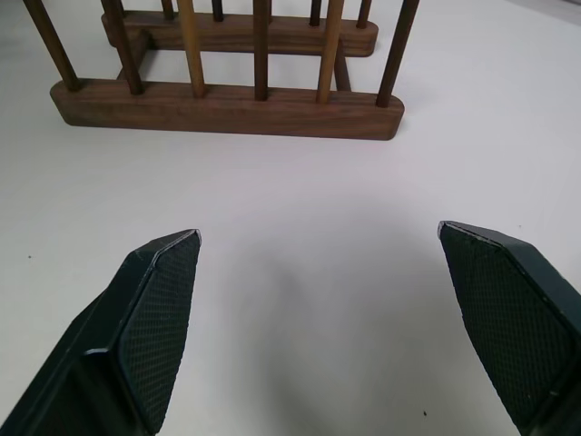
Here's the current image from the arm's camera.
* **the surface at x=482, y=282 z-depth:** 0.08 m
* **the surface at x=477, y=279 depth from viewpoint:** 0.08 m
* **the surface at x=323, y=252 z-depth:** 0.17 m
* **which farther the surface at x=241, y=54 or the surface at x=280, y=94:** The surface at x=241, y=54
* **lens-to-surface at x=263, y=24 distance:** 0.18 m
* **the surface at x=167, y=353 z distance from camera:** 0.07 m
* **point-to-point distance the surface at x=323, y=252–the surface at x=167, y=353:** 0.10 m
